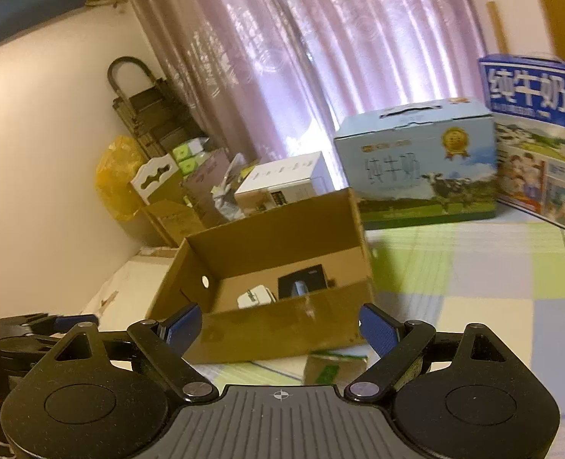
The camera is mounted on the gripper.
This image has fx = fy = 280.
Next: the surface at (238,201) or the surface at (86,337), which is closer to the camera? That's the surface at (86,337).
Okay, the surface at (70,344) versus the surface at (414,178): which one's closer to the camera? The surface at (70,344) is the nearer one.
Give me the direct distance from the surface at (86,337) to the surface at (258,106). Roughly 165 cm in a straight line.
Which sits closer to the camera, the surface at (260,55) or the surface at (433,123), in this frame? The surface at (433,123).
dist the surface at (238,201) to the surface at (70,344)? Estimated: 54 cm.
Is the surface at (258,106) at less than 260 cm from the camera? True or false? True
